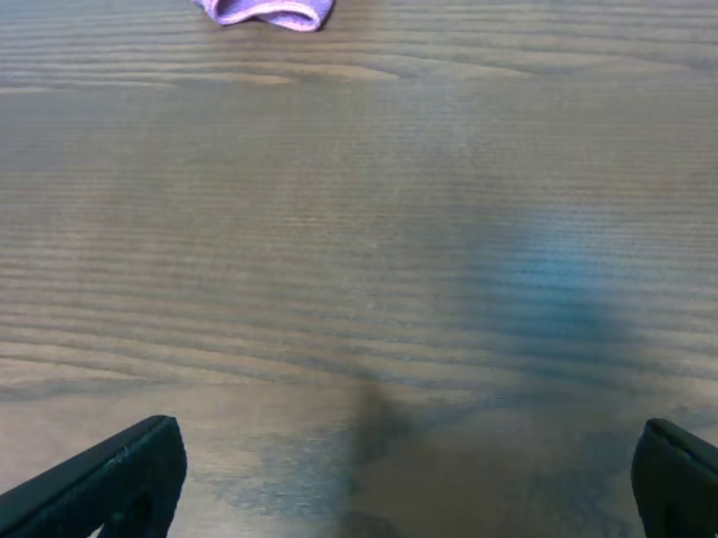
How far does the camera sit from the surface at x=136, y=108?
0.304 m
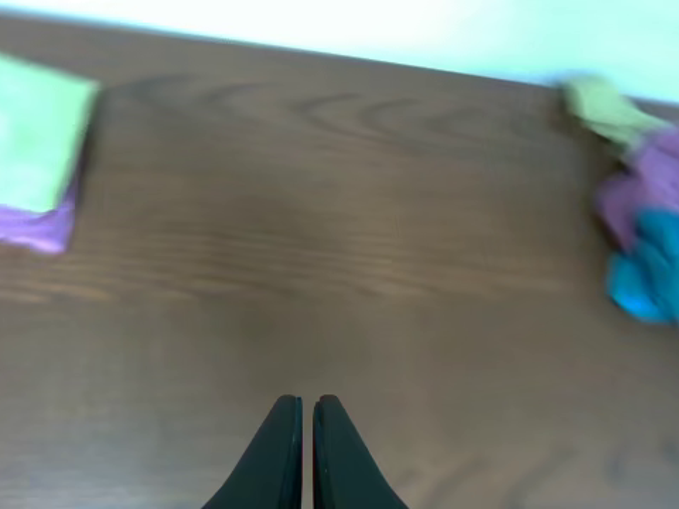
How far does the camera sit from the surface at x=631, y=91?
0.839 m
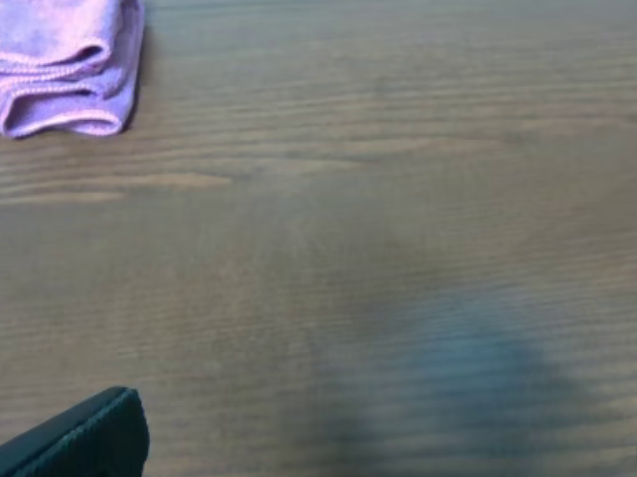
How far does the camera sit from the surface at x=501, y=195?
0.287 m
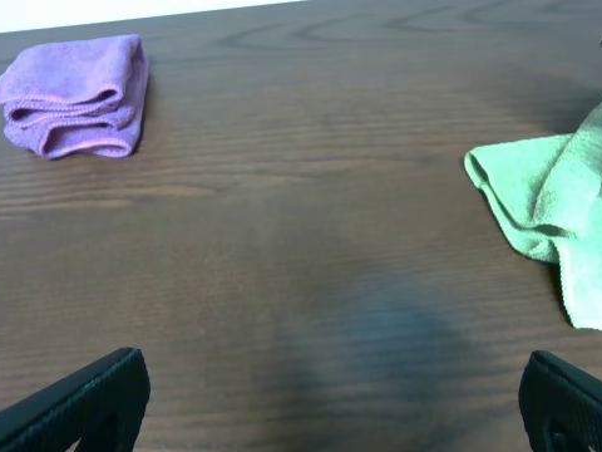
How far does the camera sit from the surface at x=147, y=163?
0.346 m
